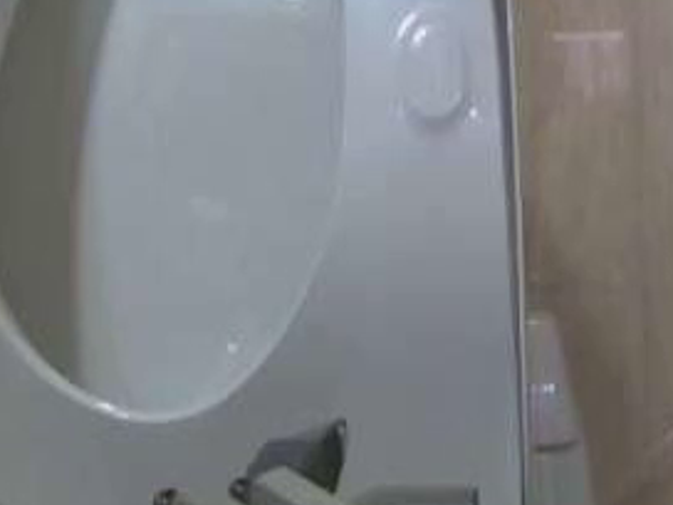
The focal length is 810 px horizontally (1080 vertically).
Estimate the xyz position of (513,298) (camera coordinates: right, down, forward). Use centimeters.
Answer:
(8.7, 1.7, 39.0)

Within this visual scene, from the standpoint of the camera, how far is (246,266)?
19.66 inches

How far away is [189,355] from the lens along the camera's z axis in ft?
1.633

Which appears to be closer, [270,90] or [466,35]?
[466,35]

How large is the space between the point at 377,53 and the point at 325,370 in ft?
0.405

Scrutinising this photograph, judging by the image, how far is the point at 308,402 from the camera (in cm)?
42.4

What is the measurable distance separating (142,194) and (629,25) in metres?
0.452

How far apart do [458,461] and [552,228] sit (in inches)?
14.13

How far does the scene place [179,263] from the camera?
509 millimetres

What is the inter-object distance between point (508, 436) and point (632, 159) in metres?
0.386

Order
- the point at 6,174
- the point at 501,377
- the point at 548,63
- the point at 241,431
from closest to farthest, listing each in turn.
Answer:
1. the point at 501,377
2. the point at 241,431
3. the point at 6,174
4. the point at 548,63

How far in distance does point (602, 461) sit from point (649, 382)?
0.237 ft

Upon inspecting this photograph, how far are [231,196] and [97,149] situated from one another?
0.283 ft

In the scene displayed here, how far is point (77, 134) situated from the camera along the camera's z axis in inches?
20.67

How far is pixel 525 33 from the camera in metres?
0.728

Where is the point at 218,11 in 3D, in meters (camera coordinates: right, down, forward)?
(-0.070, -0.113, 0.516)

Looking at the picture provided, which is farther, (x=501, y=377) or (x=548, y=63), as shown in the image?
(x=548, y=63)

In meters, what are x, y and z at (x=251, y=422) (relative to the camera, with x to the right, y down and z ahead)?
(-0.041, 0.065, 0.436)

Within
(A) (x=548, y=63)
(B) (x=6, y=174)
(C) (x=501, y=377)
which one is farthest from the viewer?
(A) (x=548, y=63)

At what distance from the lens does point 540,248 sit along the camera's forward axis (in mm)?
733

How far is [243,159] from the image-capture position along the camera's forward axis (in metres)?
0.505

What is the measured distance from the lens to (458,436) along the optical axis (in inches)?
16.16

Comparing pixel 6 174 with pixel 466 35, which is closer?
pixel 466 35
